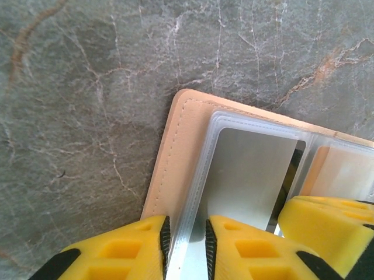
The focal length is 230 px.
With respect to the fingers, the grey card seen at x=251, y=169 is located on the right.
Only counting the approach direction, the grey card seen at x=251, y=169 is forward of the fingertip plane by 0.019 metres.
